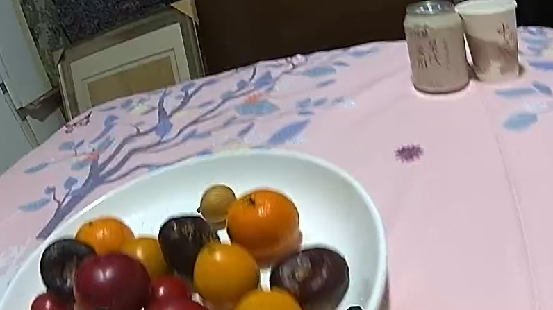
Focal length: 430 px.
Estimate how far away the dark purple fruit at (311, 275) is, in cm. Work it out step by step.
True span ≈ 3.6 cm
Edges: (289, 256), (340, 300)
Apparent span = √((340 - 289)² + (300 - 256)²) = 67 px
Distance from the camera = focal length · true span / apparent span = 430 · 3.6 / 67 = 23.1 cm
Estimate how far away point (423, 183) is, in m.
0.294
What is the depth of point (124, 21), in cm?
153.5
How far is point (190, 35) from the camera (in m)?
1.349
